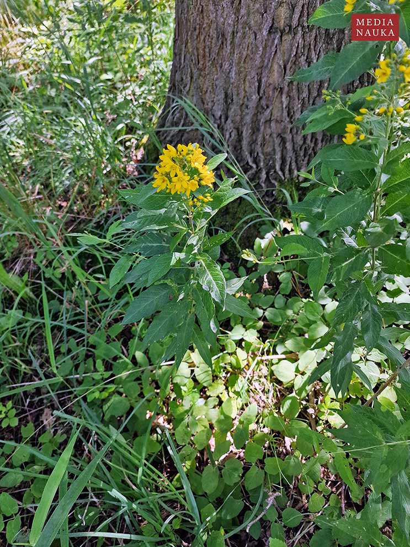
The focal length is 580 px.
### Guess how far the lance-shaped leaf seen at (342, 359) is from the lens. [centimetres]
That's 91.4 centimetres.

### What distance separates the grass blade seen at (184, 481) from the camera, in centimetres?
Close to 98.0 centimetres.

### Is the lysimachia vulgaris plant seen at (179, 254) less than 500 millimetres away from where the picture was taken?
no

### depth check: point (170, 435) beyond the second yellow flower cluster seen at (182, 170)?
yes

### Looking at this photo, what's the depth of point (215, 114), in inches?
Around 51.8 inches.

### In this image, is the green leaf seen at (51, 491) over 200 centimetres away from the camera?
no

